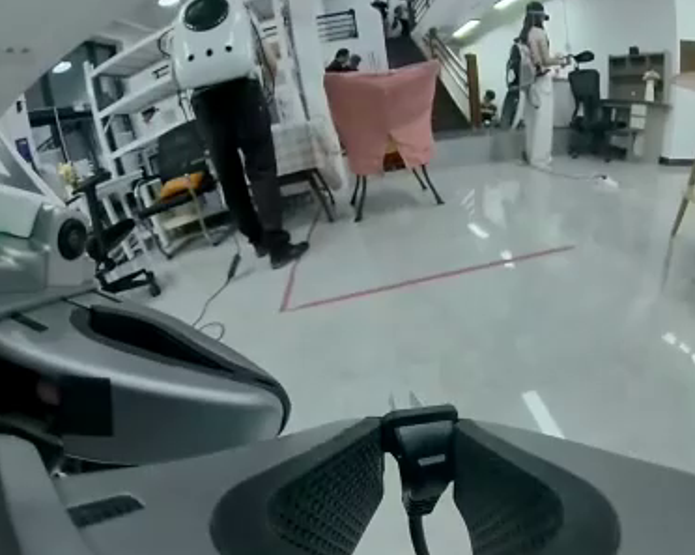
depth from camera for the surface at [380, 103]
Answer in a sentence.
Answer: From where the picture was taken, the surface at [380, 103] is about 1.36m away.
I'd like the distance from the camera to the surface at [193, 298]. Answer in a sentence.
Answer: The camera sees the surface at [193, 298] at a depth of 1.44m.
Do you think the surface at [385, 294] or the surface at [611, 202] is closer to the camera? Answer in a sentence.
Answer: Of the surface at [385, 294] and the surface at [611, 202], nearest the camera position is the surface at [385, 294].
